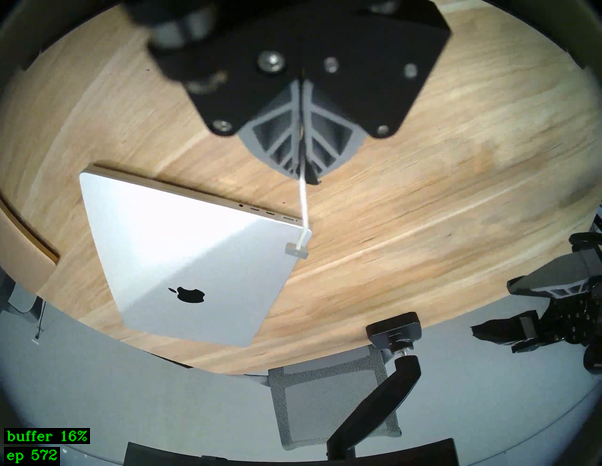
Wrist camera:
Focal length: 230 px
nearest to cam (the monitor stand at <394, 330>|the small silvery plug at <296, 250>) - The small silvery plug
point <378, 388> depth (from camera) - 36.6 cm
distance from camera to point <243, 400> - 177.7 cm
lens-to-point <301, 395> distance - 83.8 cm
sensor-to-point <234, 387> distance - 189.2 cm
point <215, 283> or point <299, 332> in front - Point <215, 283>
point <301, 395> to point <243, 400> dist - 130.5 cm
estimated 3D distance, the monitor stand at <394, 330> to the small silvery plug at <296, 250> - 31.7 cm
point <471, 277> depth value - 33.7 cm
